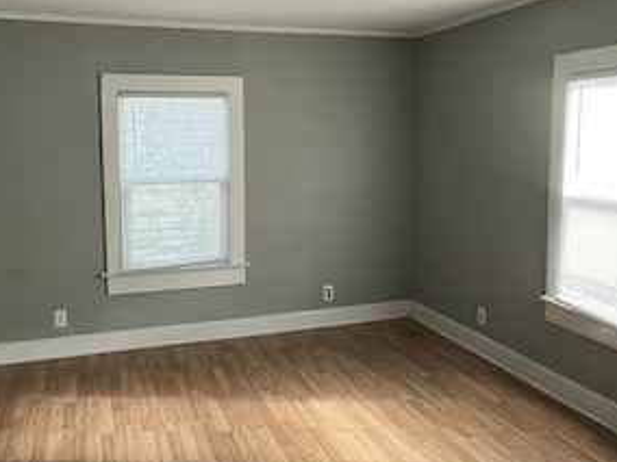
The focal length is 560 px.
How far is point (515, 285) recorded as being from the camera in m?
3.69

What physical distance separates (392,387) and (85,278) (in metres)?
2.16

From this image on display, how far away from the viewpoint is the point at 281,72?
4.13 meters

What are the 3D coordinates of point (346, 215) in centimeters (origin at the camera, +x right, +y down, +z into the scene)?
(28, -15, 453)

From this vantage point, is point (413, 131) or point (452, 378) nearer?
point (452, 378)

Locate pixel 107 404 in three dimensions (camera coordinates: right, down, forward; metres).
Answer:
(-1.16, 0.97, 3.23)

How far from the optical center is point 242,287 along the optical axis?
4.28 m

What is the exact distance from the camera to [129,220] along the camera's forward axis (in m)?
3.89

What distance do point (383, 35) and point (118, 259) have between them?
2655 mm

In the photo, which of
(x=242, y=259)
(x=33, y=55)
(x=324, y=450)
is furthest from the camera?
(x=242, y=259)

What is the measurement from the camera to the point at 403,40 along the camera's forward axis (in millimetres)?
4457

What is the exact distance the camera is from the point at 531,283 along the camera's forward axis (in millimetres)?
3568

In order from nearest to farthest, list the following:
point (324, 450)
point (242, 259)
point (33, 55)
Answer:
point (324, 450) → point (33, 55) → point (242, 259)

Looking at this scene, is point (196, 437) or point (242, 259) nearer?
point (196, 437)

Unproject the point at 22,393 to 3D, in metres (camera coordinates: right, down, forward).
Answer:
(-1.72, 0.95, 3.33)

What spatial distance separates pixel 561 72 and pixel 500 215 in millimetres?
994

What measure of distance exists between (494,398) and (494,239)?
39.5 inches

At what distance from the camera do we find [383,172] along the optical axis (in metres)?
4.58

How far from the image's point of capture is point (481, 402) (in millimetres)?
3386

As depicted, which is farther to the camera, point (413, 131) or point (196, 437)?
point (413, 131)

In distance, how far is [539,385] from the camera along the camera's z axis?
3553 mm

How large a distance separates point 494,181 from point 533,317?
888 mm

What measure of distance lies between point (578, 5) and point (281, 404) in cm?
274
